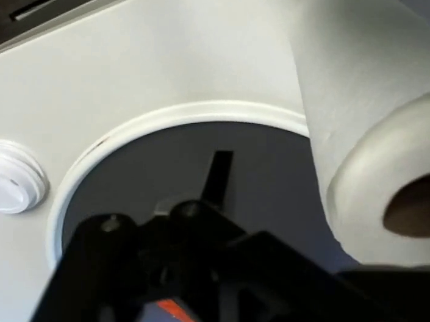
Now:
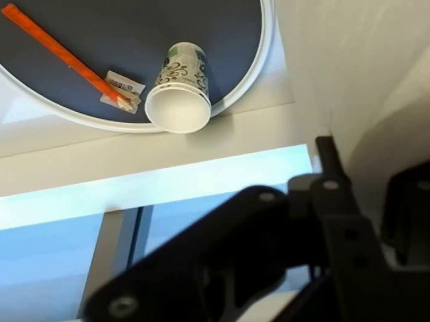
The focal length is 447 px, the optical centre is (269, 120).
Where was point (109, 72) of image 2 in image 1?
hidden
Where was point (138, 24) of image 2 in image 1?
hidden
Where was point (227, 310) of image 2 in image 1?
on the gripper
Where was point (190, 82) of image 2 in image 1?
out of view
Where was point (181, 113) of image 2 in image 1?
out of view
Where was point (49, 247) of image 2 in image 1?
out of view
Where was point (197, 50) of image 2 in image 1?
hidden
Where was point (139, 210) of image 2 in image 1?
out of view
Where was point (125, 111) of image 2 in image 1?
out of view
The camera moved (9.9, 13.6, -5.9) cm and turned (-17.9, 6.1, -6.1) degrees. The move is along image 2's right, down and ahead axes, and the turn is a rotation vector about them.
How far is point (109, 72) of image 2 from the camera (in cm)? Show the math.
Match in image 1: hidden, so can't triangulate
Estimated depth ≈ 71.1 cm
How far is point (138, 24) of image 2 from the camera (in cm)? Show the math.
Match in image 1: hidden, so can't triangulate
Estimated depth ≈ 65.1 cm
